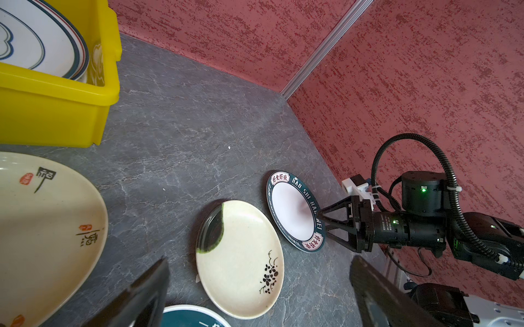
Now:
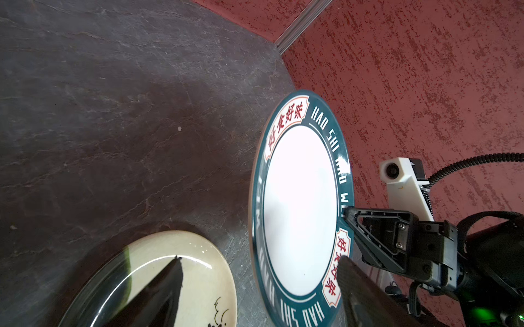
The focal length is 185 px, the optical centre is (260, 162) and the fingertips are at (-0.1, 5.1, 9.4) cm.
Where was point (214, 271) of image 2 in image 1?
[264, 225]
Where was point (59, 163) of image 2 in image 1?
[176, 161]
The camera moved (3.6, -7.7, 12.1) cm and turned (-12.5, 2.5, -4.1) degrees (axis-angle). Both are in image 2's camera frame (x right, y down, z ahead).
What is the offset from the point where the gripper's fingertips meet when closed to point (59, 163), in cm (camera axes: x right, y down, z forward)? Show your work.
In image 1: (176, 161)
Lens distortion: small
With the camera's turn undone = (176, 161) rotated by (12.5, -2.5, 4.1) degrees = (165, 113)
Parallax in x = 165 - 59 = 106 px
Pixels from centre = 165 - 260 = -95 px
Depth = (focal length * move right - pixels from centre * move ahead) / parallax = (185 * 3.6 - (-95) * 12.1) / 106 = (666 - (-1149.5)) / 106 = 1815.5 / 106 = 17.1 cm
Right of the camera = (x - centre x) * depth / focal length = (59 - 260) * 17.1 / 185 = -18.6 cm
Down from the camera = (y - centre y) * depth / focal length = (163 - 162) * 17.1 / 185 = 0.1 cm
From the fingertips = (right, down, depth) - fingertips = (-18.6, 0.1, 17.1) - (-0.1, 5.1, 9.4) = (-18.5, -5.0, 7.7) cm
If I closed now, would that point be between the fingertips? no
